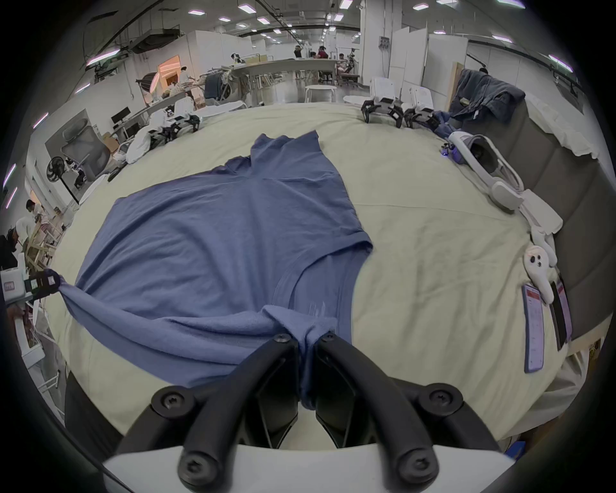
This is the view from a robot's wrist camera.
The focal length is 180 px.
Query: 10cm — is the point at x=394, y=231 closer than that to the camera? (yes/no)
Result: no
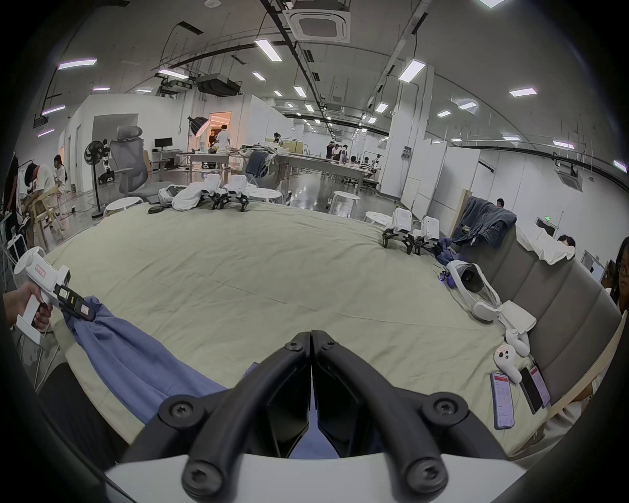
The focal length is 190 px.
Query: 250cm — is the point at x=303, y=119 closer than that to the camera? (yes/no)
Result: no
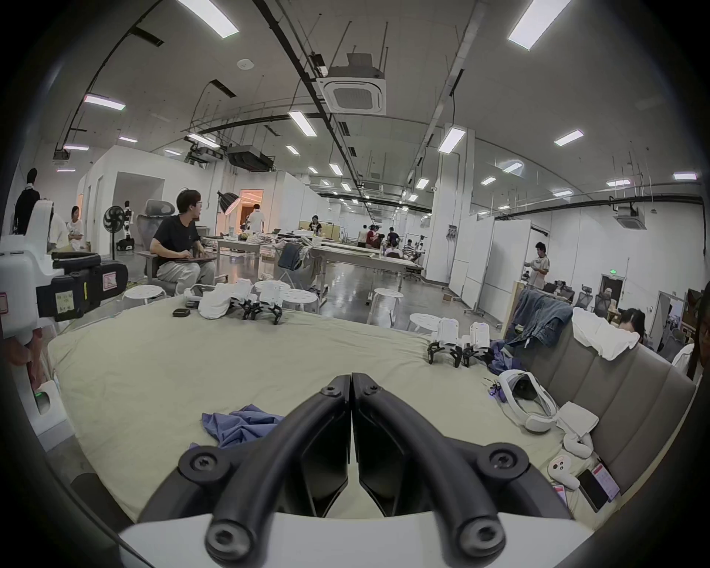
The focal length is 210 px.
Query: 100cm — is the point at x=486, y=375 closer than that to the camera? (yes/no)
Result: yes
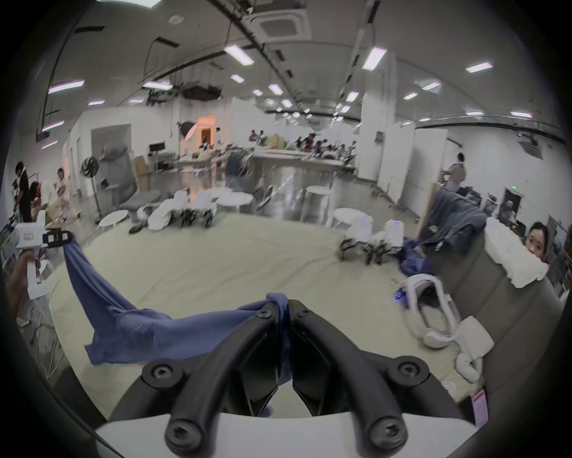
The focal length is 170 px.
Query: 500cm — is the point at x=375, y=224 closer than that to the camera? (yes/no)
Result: yes
